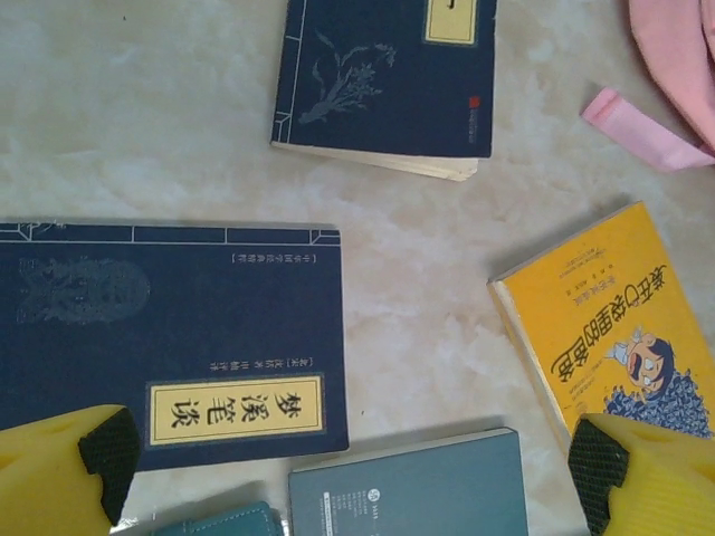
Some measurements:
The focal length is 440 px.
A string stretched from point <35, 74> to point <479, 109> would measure 25 cm.
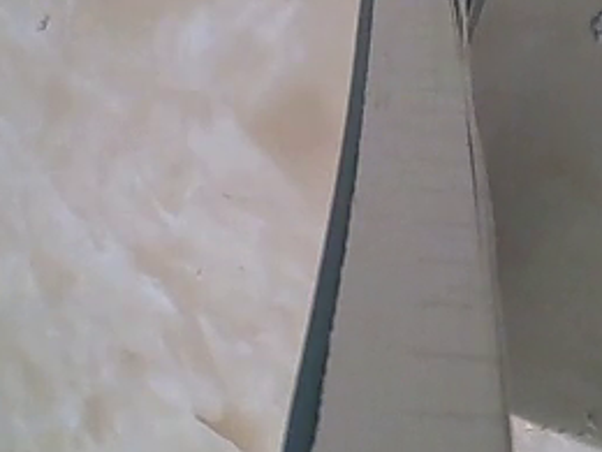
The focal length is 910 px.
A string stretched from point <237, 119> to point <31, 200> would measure 10 cm.
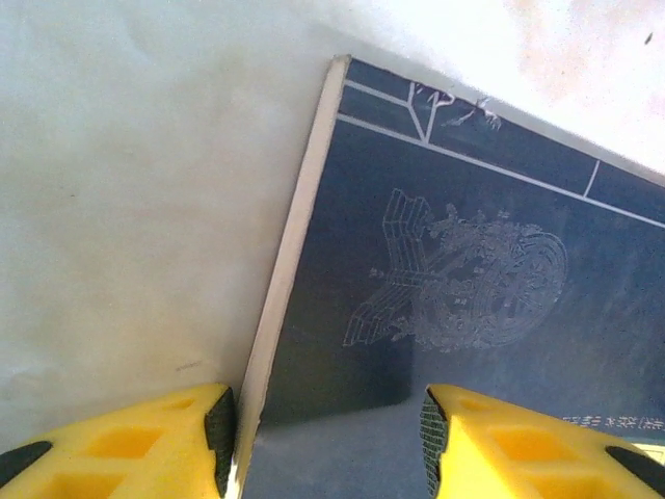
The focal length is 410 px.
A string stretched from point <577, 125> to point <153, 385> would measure 11 cm.
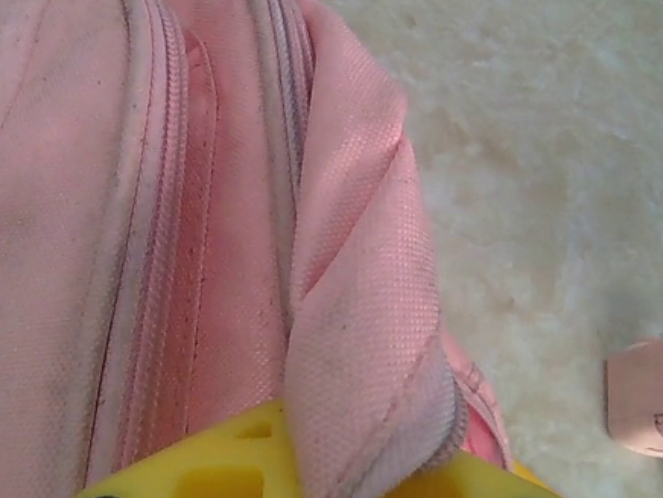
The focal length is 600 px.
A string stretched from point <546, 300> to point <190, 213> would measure 39 cm.
